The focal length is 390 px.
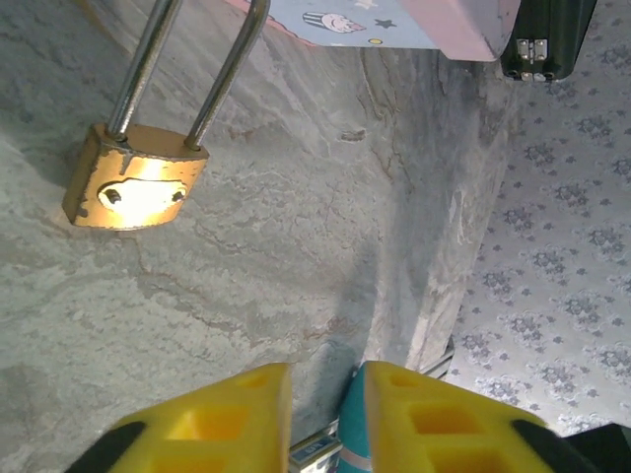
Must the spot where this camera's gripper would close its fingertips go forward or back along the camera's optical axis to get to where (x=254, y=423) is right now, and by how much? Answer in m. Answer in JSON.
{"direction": "back", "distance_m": 0.030}

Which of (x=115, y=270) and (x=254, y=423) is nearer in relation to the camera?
(x=254, y=423)

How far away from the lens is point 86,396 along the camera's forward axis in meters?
0.12

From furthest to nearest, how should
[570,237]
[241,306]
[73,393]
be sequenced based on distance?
[570,237] → [241,306] → [73,393]

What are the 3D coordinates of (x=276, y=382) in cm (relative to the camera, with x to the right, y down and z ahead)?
(-0.9, 2.9, 7.7)

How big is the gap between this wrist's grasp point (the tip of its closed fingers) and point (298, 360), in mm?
139

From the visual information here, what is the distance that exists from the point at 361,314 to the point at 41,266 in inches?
8.61

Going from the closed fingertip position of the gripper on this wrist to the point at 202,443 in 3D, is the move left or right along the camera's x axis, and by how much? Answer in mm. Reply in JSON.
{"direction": "left", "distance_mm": 19}

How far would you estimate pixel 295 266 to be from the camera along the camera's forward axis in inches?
7.73

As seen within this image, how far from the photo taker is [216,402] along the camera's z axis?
0.07 metres

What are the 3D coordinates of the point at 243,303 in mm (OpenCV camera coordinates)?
(-34, 29, 171)

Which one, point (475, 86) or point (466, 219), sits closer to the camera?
point (475, 86)

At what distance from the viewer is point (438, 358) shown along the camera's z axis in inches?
23.08

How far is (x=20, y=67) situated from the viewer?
0.277 feet

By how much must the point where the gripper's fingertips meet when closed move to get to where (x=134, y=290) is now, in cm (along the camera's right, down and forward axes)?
(-6.1, -1.8, 3.1)

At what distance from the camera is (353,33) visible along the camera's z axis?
5.10 inches

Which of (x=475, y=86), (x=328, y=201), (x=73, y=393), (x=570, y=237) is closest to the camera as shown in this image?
(x=73, y=393)

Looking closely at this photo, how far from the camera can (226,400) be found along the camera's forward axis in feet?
0.23

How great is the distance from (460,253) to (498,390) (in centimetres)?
30.2

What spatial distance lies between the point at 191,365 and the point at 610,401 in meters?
0.67

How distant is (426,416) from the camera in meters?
0.07

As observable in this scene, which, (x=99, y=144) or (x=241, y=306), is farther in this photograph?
(x=241, y=306)

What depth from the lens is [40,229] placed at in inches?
3.80

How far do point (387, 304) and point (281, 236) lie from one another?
0.17 metres

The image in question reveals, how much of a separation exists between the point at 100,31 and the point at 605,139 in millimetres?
734

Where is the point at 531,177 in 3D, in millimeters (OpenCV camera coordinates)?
(361, -101, 656)

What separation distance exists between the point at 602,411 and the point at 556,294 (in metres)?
0.18
